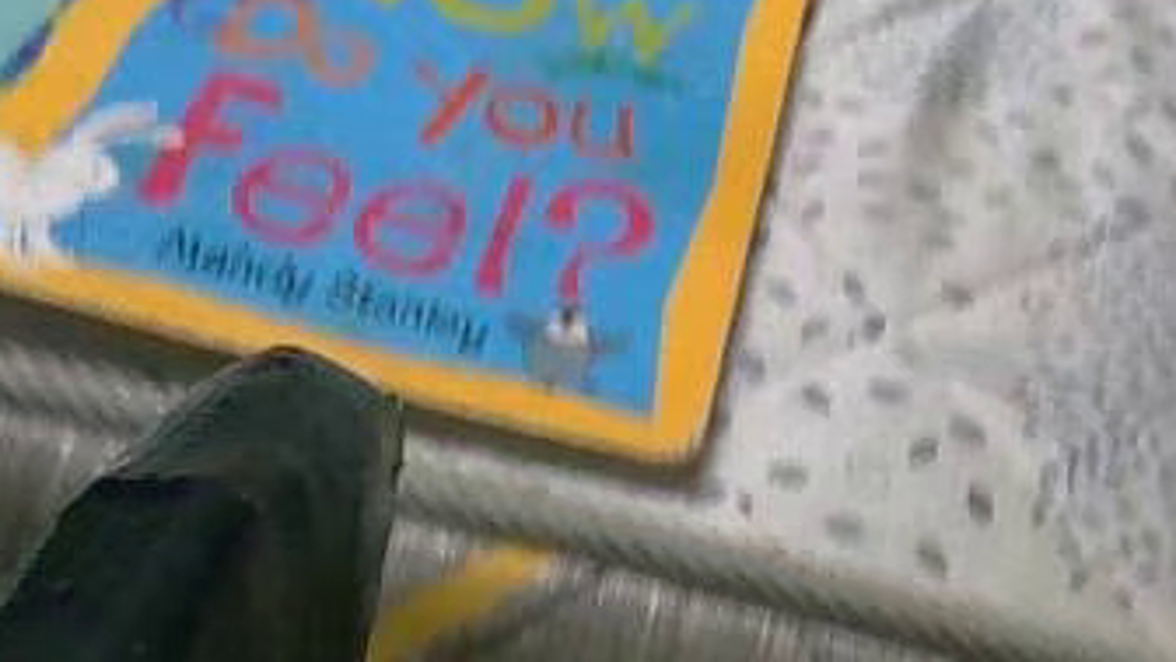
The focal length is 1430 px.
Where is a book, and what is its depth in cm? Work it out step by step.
Pixel: (379, 117)
Endpoints: (50, 21), (756, 214)
Size in pixels = √((756 - 50)² + (214 - 21)²) = 732 px
True size ≈ 16.6 cm
Distance = focal length · true size / size in pixels = 1430 · 16.6 / 732 = 32.4 cm
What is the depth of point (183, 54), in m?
0.324
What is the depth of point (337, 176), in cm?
31.0
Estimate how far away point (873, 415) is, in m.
0.305
